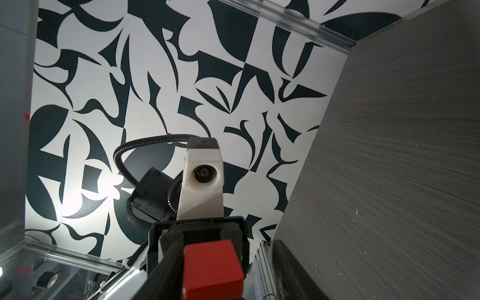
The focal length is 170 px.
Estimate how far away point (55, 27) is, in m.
0.504
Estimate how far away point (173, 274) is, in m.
0.078
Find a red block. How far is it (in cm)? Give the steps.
Pixel: (212, 269)
Opposite edges: (183, 270), (241, 270)
Apparent size = 241 - 183 = 58 px
True size ≈ 2.9 cm
Depth = focal length · true size / apparent size = 170 · 2.9 / 58 = 8.5 cm
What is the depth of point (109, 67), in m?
0.528
